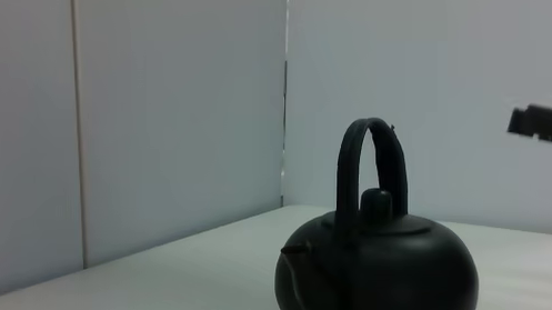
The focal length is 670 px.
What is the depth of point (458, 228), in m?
0.84
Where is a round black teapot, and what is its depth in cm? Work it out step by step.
Pixel: (378, 287)
Endpoints: (316, 217), (475, 304)
Size in pixels = sqrt((475 - 316)^2 + (304 - 217)^2) = 181 px
True size ≈ 11.4 cm
Distance from the camera = focal length * true size / size in pixels = 670 * 11.4 / 181 = 42.2 cm
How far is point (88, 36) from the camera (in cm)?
62.0
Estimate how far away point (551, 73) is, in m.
0.78
